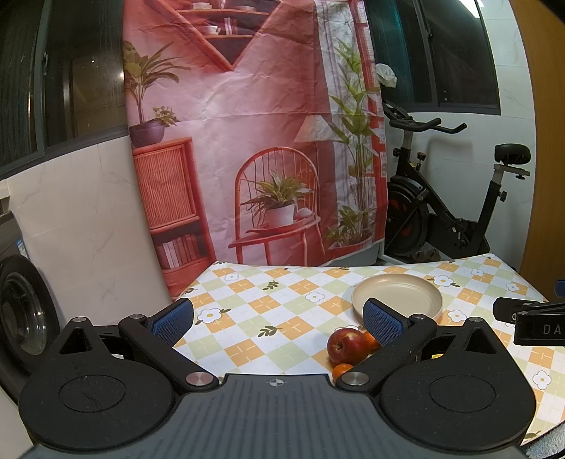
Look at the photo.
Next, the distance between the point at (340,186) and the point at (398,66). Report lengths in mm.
1272mm
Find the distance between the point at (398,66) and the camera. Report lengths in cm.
155.6cm
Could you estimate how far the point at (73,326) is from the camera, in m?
0.075m
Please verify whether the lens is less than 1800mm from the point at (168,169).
yes
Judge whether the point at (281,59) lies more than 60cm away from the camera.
yes
